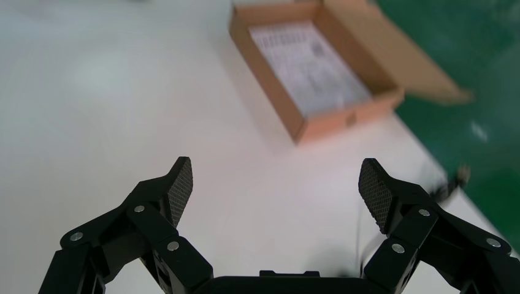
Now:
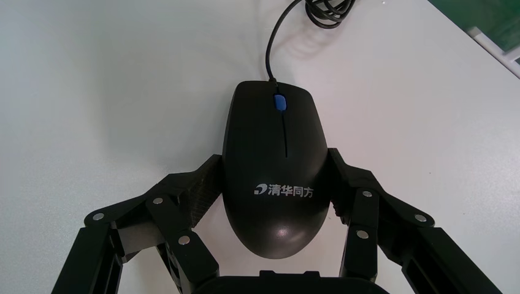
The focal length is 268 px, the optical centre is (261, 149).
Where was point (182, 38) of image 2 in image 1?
[310, 228]
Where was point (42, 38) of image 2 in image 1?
[241, 218]
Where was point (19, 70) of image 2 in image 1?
[228, 237]
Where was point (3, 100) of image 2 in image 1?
[219, 254]
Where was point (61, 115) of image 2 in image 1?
[242, 269]
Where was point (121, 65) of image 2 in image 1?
[276, 242]
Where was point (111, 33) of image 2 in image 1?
[273, 219]
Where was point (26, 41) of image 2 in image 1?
[233, 218]
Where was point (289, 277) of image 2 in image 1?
on the gripper
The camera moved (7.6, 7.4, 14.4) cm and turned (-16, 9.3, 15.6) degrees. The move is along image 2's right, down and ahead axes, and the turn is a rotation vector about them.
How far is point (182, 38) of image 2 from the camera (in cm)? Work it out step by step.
Same point in image 1: (310, 228)
Lens distortion: small
With the camera's turn undone = (310, 228) rotated by (16, -9.3, -15.6) degrees = (274, 142)
Shift in y = 142 - 38 = 104 px
Pixels from centre = 142 - 149 = -7 px
Depth = (focal length * move down - pixels from centre * move ahead) / shift = (268 * 7.4 - (-7) * 14.4) / 104 = (1983.2 - (-100.8)) / 104 = 2084 / 104 = 20.0 cm
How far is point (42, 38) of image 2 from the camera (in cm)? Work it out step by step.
Same point in image 1: (241, 218)
Lens distortion: small
With the camera's turn undone = (241, 218) rotated by (16, -9.3, -15.6) degrees = (207, 152)
Shift in x = 207 - 42 = 165 px
Pixels from centre = 207 - 261 = -54 px
Depth = (focal length * move right - pixels from centre * move ahead) / shift = (268 * 7.6 - (-54) * 14.4) / 165 = (2036.8 - (-777.6)) / 165 = 2814.4 / 165 = 17.1 cm
